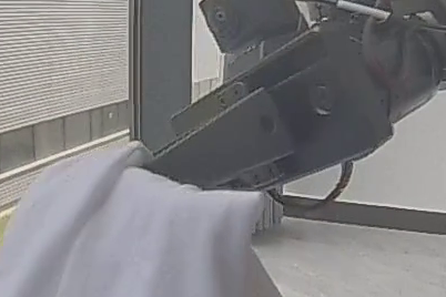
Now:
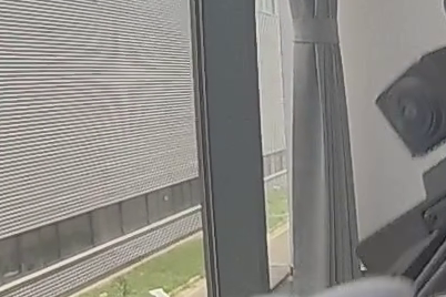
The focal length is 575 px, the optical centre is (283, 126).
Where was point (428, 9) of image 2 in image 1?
out of view
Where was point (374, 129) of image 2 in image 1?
hidden
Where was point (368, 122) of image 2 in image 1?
hidden
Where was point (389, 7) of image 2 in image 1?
out of view
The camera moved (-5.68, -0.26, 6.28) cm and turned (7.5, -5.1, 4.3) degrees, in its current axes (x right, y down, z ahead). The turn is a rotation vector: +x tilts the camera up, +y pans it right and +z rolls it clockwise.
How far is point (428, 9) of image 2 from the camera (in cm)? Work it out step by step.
Match in image 1: out of view, so can't triangulate
Estimated depth ≈ 199.3 cm
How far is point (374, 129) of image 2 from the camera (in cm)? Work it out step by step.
Match in image 1: hidden, so can't triangulate
Estimated depth ≈ 208.3 cm
